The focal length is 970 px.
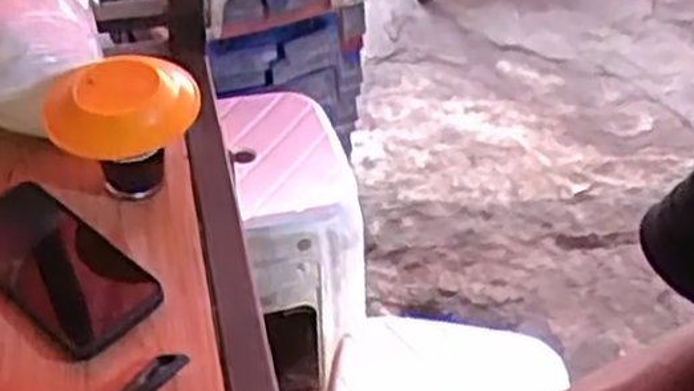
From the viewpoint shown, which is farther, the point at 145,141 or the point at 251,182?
the point at 251,182

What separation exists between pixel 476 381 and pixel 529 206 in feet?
3.243

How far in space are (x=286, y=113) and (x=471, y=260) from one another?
72.2cm

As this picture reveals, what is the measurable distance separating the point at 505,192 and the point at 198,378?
167.4 centimetres

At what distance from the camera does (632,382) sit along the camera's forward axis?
0.407m

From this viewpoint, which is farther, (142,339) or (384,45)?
(384,45)

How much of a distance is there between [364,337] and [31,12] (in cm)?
62.8

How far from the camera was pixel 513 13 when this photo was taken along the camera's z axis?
2867mm

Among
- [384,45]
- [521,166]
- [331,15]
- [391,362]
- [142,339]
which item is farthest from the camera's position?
[384,45]

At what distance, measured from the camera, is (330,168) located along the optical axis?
1.337m

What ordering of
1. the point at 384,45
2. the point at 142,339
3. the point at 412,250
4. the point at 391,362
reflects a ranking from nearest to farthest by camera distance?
the point at 142,339 < the point at 391,362 < the point at 412,250 < the point at 384,45

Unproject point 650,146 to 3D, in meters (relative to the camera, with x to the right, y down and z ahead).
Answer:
(0.673, -0.113, 2.290)

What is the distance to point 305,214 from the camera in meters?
1.257

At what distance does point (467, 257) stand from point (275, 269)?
79.0 centimetres

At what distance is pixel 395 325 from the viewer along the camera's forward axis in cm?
125.6

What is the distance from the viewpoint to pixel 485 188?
2260 millimetres

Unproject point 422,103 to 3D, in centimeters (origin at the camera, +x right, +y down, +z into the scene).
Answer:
(18.5, -23.3, 246.6)

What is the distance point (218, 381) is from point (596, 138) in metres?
1.863

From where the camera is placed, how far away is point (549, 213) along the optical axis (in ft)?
6.894

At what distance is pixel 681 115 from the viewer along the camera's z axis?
2.403 metres

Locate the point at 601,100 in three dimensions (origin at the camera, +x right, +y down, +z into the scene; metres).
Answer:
(0.622, -0.239, 2.501)

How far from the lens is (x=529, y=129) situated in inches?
94.84

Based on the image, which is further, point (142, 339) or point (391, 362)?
point (391, 362)
